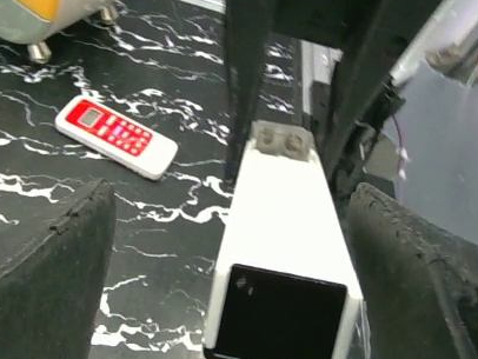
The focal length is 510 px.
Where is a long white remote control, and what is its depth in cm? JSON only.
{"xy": [120, 139], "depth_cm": 57.1}
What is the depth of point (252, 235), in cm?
11.4
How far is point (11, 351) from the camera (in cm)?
8.4
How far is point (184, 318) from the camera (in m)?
0.476
